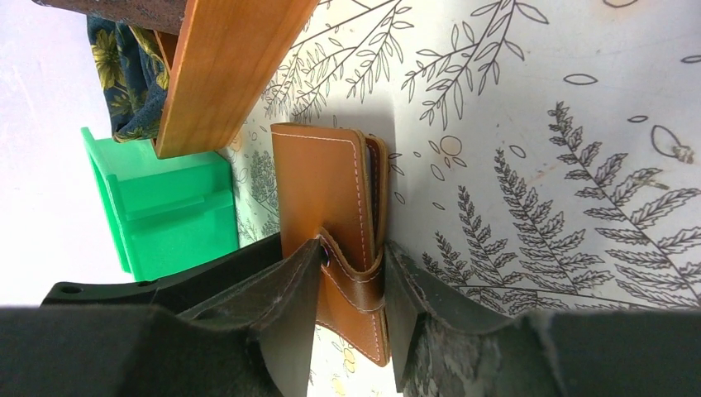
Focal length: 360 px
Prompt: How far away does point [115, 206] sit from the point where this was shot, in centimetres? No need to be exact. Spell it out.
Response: twenty-two centimetres

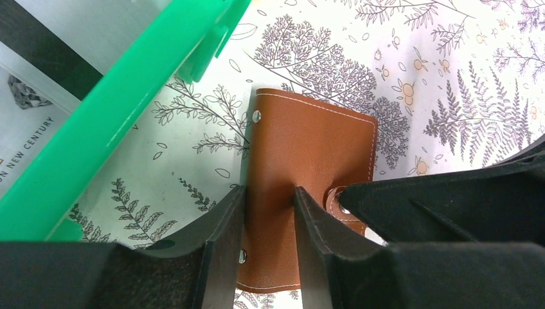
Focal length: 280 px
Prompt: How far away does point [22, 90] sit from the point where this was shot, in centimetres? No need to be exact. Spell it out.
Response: eleven centimetres

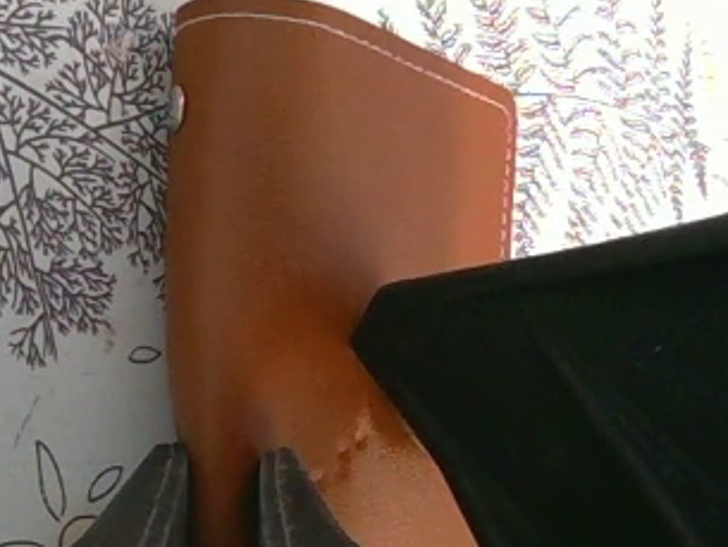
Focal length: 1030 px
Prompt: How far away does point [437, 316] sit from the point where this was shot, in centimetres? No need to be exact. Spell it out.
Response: fourteen centimetres

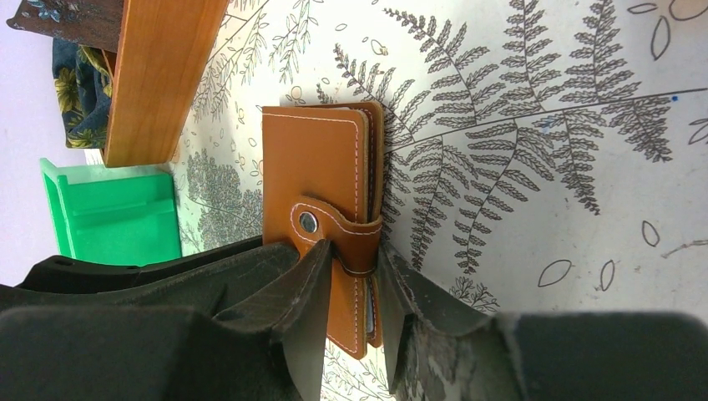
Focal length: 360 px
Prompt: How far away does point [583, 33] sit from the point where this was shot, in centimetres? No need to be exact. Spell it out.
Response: nine centimetres

